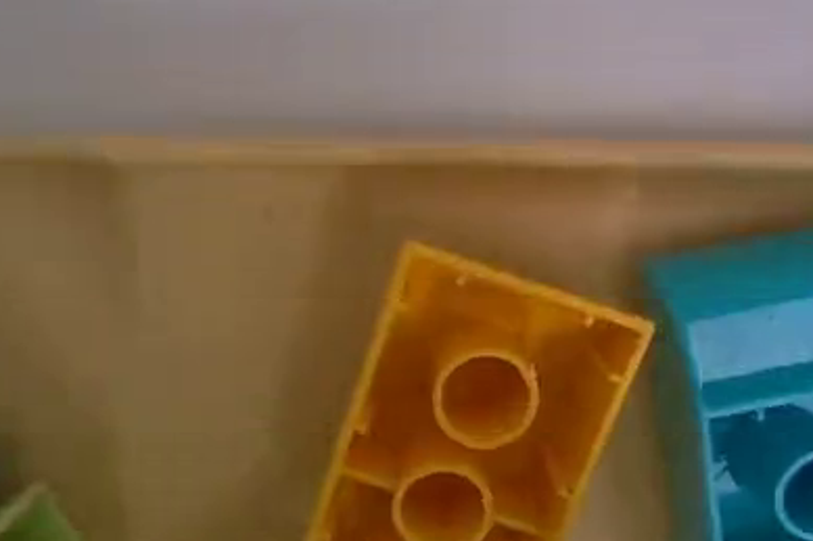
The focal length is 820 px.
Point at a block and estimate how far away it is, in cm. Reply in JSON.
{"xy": [496, 381], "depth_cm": 11.2}
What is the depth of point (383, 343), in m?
0.11
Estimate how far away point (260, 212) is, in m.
0.12
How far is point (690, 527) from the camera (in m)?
0.13
